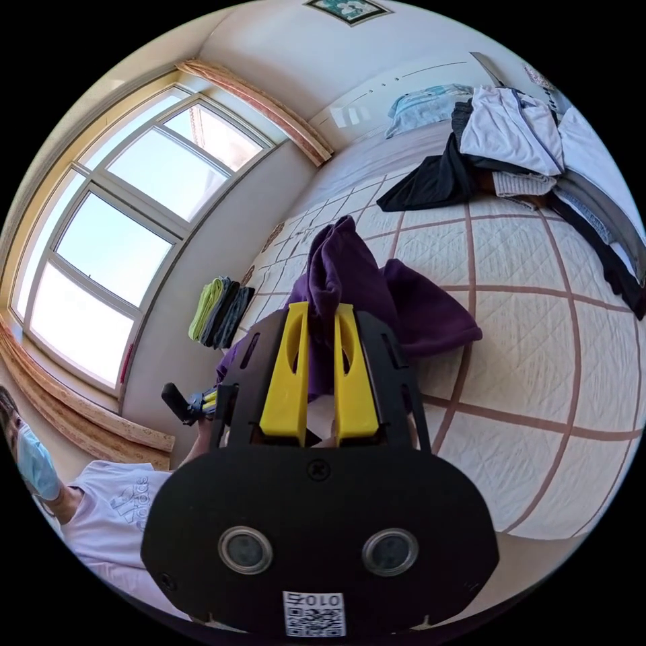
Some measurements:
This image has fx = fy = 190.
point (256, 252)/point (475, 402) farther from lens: Point (256, 252).
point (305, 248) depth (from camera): 69.3 cm.
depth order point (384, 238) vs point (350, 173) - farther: Point (350, 173).
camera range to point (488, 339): 19.3 cm.
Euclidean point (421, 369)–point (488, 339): 10.3 cm.
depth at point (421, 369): 24.4 cm.
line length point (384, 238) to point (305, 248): 36.5 cm.
